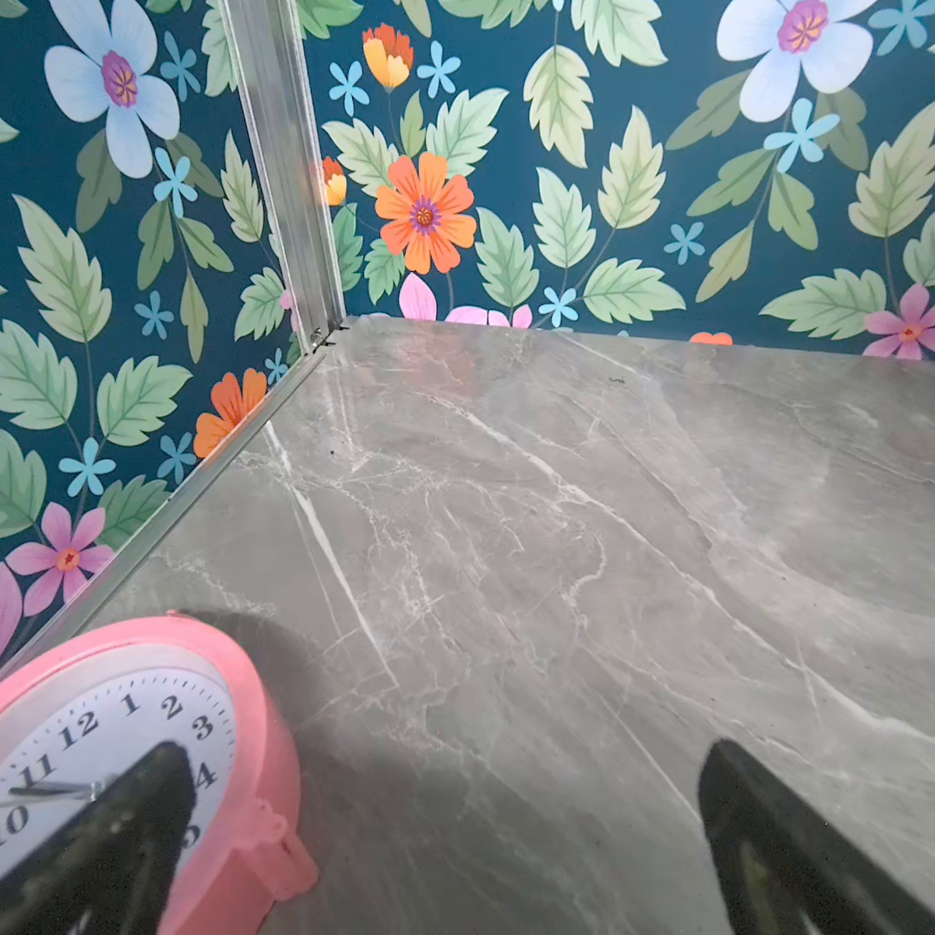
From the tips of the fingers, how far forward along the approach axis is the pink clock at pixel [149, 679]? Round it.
7 cm or so.

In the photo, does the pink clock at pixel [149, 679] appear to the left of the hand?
yes

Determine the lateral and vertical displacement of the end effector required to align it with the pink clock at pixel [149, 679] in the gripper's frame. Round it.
It's 10 cm to the left and 5 cm down.

